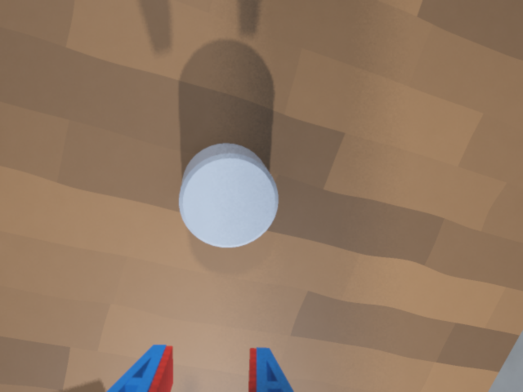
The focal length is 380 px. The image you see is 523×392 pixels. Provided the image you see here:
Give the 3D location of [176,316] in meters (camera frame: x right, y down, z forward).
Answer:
(-0.036, 0.051, 0.160)

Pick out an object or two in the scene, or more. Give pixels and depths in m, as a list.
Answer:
- cylinder [227,196]: 0.125 m

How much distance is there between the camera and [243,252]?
15.6 centimetres

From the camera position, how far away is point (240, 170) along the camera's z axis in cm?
12.3

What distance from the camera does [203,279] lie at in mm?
157

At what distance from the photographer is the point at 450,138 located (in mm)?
154

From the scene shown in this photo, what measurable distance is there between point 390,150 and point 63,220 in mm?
128

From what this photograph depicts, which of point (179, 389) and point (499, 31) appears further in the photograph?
point (179, 389)

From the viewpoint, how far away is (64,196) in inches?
5.46

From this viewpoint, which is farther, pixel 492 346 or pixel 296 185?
pixel 492 346

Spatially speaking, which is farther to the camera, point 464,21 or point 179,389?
point 179,389

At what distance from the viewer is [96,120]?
13.3 centimetres

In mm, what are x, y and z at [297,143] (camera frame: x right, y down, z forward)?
(14, -20, 145)

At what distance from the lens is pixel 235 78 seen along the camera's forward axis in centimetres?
13.5

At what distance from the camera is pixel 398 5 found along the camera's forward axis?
135mm

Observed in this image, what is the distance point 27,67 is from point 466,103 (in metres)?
0.159

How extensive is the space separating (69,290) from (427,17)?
0.170 meters

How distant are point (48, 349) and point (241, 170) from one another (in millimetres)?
112
